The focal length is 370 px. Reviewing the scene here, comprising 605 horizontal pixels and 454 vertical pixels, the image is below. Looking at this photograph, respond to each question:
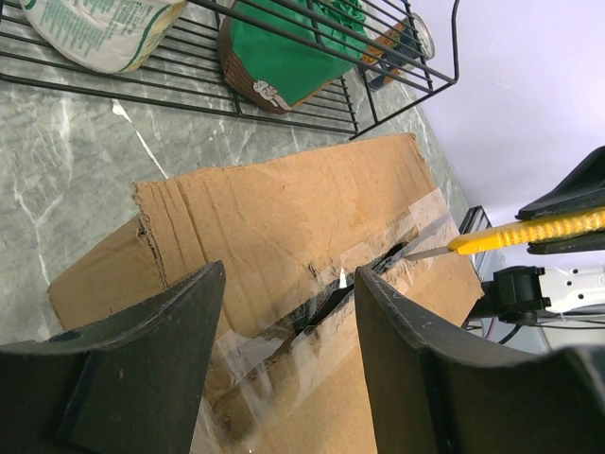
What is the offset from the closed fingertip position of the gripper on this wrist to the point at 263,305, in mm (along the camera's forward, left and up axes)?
(17, 11, -16)

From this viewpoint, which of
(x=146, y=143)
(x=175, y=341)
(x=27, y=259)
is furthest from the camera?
(x=146, y=143)

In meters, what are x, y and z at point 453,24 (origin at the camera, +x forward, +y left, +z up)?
(0.439, -0.182, 0.246)

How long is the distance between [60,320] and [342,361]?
0.672 feet

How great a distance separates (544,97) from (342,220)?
673 millimetres

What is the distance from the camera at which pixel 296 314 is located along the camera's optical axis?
0.583ft

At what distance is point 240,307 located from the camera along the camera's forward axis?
0.158 metres

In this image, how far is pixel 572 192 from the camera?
7.73 inches

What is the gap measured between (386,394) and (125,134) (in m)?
0.313

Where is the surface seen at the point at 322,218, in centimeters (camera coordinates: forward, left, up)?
(20.6, -1.2, 0.6)

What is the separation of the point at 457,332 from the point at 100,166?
30.4 centimetres

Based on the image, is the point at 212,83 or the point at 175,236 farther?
the point at 212,83

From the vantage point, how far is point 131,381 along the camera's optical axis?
0.245 feet

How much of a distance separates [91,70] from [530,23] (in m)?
0.697

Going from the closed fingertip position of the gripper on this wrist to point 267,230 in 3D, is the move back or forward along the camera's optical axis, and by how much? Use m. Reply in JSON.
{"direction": "forward", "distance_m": 0.027}

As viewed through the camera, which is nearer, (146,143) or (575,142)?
(146,143)

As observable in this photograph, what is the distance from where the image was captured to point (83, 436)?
0.064 meters

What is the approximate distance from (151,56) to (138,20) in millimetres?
100

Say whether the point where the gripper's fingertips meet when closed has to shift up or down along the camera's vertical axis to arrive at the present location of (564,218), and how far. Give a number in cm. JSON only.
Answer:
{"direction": "up", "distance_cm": 2.3}

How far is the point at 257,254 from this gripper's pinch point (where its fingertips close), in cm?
2.6

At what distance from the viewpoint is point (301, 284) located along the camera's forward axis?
0.185 metres

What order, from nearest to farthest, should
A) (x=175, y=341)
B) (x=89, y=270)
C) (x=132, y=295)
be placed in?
(x=175, y=341) < (x=132, y=295) < (x=89, y=270)

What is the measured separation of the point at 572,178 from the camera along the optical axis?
207 mm

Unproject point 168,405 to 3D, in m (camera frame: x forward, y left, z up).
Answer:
(0.095, 0.034, -0.045)

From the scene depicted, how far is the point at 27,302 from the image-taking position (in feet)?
0.815

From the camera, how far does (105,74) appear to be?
1.033ft

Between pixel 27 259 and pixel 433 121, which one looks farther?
pixel 433 121
